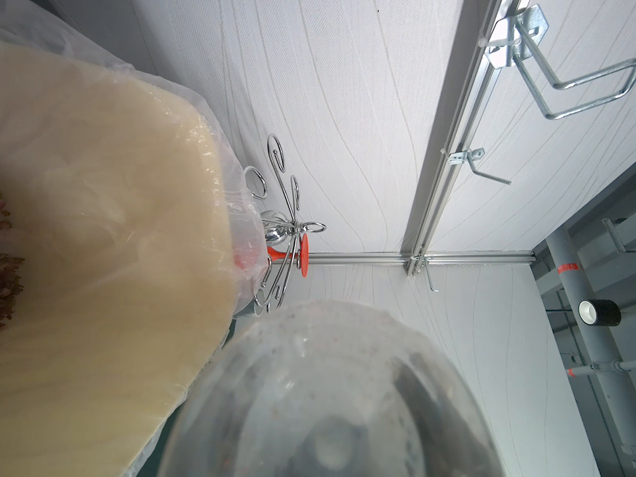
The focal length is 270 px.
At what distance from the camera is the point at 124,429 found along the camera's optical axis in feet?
0.561

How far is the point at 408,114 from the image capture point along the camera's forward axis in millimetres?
457

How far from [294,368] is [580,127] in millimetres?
610

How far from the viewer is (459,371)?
75.2 centimetres

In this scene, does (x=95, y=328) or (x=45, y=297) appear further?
(x=45, y=297)

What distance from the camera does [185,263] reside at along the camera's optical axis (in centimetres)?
25.2

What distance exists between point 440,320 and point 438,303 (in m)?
0.048

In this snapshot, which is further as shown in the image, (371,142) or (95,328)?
(371,142)

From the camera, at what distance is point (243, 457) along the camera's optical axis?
0.106m

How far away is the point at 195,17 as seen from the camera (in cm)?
35.9

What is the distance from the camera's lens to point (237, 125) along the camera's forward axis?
510 mm

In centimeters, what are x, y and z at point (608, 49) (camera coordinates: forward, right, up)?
(34.3, 39.1, 23.8)

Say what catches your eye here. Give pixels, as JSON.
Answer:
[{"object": "clear jar", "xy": [318, 392]}, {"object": "wall hooks", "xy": [590, 86]}]

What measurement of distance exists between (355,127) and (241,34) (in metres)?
0.227

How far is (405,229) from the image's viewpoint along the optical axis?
78.7 cm

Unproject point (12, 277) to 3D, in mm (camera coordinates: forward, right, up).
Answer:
(290, -322, -38)

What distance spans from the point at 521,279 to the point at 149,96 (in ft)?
3.411

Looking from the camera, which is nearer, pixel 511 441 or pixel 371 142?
pixel 371 142
